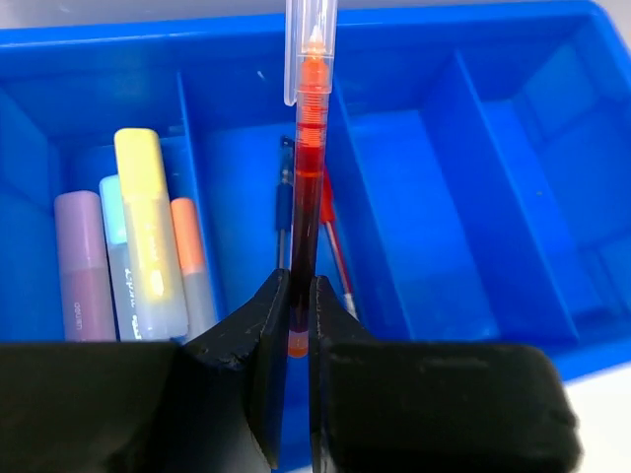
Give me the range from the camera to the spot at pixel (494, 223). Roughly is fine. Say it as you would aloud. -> Two hundred twenty-seven millimetres
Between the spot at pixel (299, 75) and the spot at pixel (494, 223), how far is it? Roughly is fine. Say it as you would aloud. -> One hundred sixty-five millimetres
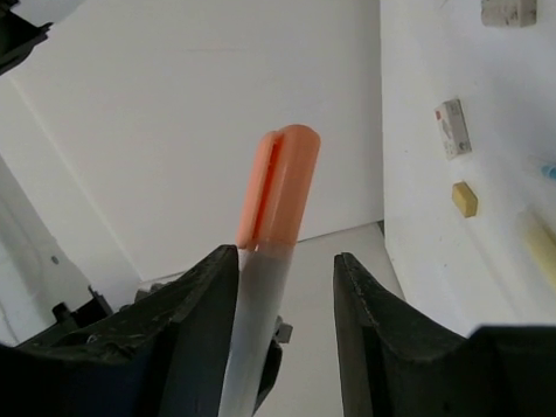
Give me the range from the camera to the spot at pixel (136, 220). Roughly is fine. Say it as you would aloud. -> Nine hundred thirty-seven millimetres
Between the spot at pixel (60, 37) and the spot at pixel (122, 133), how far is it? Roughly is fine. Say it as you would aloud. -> One hundred seventy-seven millimetres
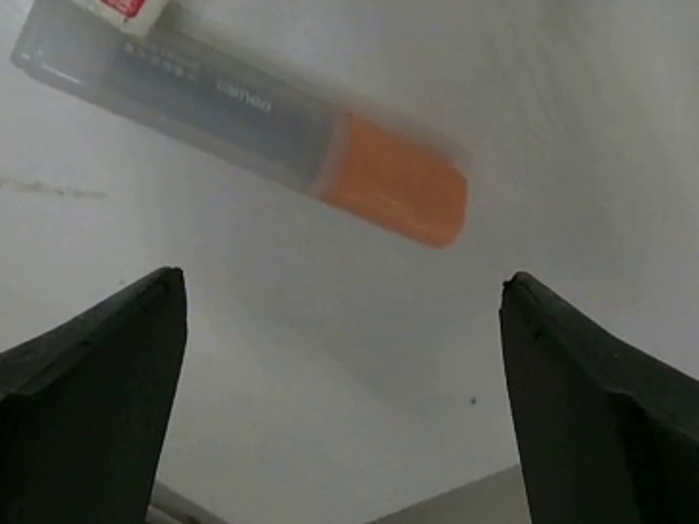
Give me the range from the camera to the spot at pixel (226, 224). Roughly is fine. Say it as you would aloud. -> Two hundred eighteen millimetres
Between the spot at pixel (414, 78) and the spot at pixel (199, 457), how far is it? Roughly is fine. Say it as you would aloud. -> One hundred eighty-four millimetres
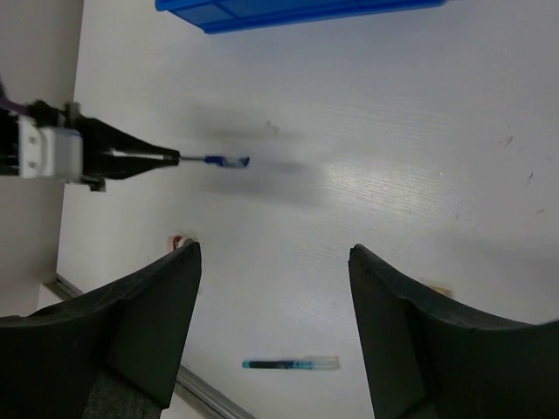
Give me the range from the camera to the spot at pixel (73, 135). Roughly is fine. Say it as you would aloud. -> Two hundred ninety-two millimetres
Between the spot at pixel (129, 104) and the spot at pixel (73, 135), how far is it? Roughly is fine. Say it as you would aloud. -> Three hundred sixty millimetres
